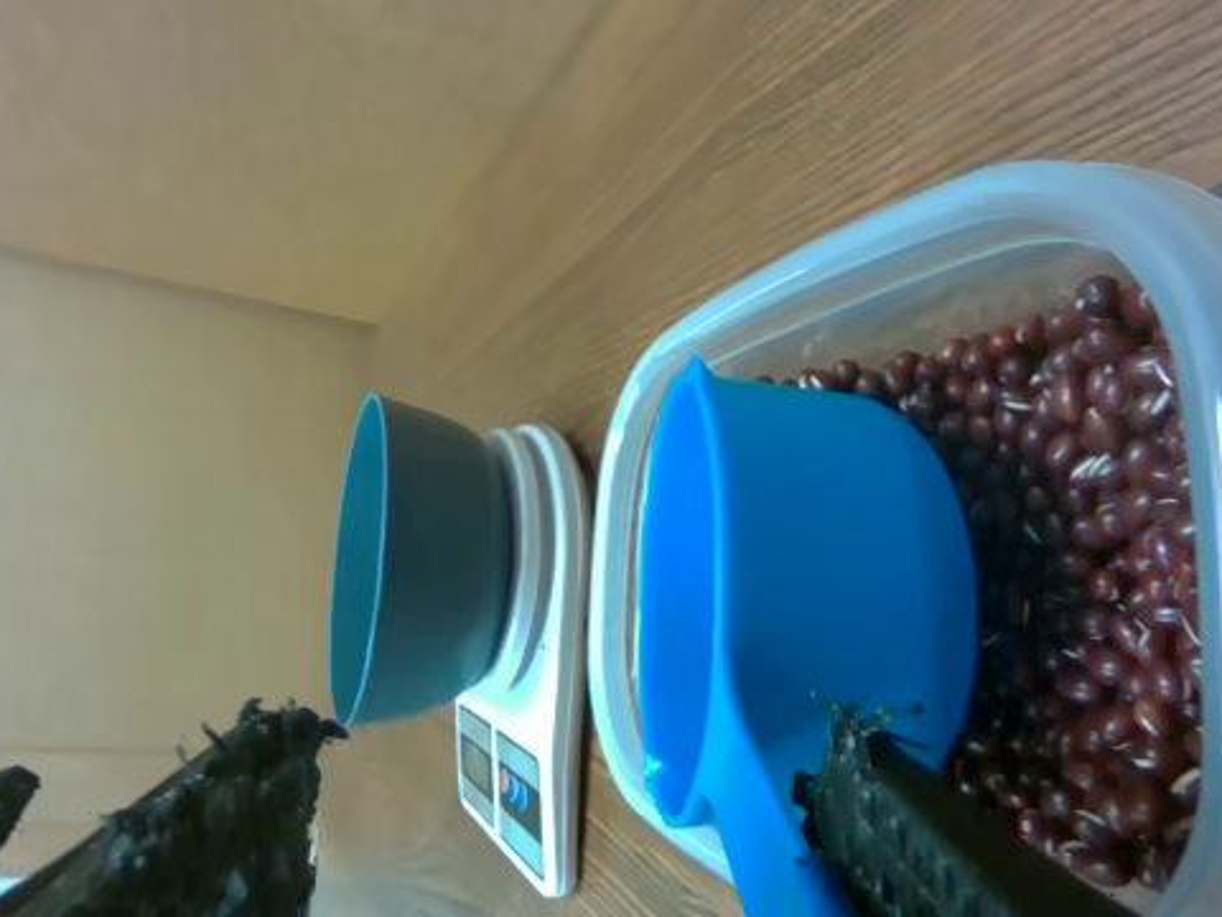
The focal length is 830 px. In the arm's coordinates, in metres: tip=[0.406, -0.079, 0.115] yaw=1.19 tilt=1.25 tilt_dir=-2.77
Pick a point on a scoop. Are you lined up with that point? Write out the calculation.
Scoop: at (787, 587)
Going straight down, the gripper lands at: (1082, 757)
Offset right in the picture ≈ -0.007 m
Offset up in the picture ≈ 0.024 m
Picture right, in the arm's axes = (cos(yaw), sin(yaw)) = (cos(1.19), sin(1.19)) = (0.372, 0.928)
Picture up, in the arm's axes = (-sin(yaw), cos(yaw)) = (-0.928, 0.372)
Move = offset right × picture right + offset up × picture up = -0.007 × (0.372, 0.928) + 0.024 × (-0.928, 0.372) = (-0.025, 0.002) m
New position = tip + move = (0.406, -0.079) + (-0.025, 0.002) = (0.381, -0.077) m
Distance to move = √((-0.025)² + 0.002²) = 0.025 m
Lined up (within 0.02 m)? 0.025 ≥ 0.02, so no
